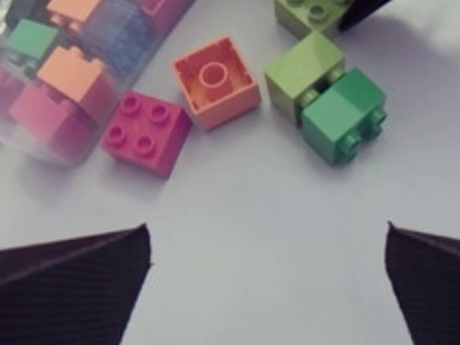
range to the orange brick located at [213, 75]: 8.2 in
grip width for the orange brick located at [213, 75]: 1.2 in
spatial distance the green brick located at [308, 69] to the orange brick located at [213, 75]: 1.9 in
